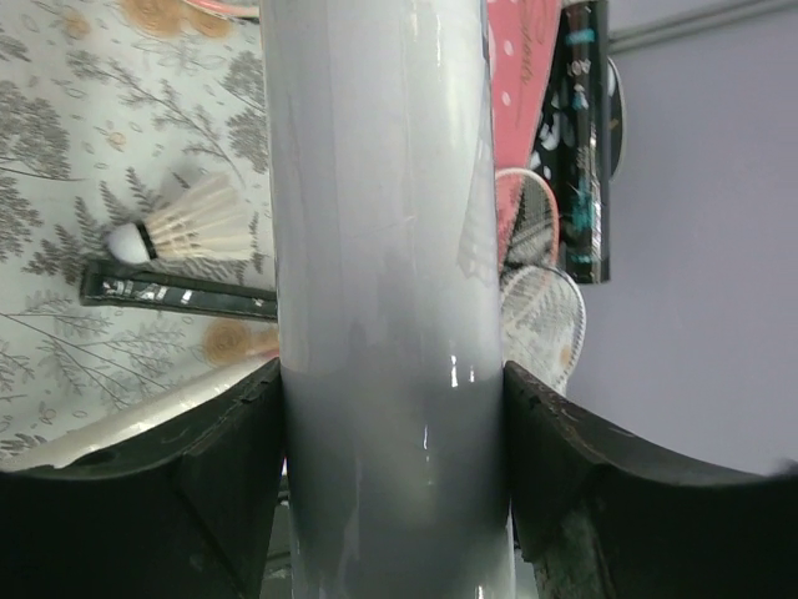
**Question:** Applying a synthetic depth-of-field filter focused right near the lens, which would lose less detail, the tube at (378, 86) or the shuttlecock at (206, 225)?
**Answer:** the tube

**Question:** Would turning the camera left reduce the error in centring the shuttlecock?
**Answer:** yes

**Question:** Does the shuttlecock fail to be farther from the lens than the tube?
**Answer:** no

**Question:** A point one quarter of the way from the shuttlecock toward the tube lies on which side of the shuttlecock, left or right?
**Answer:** right

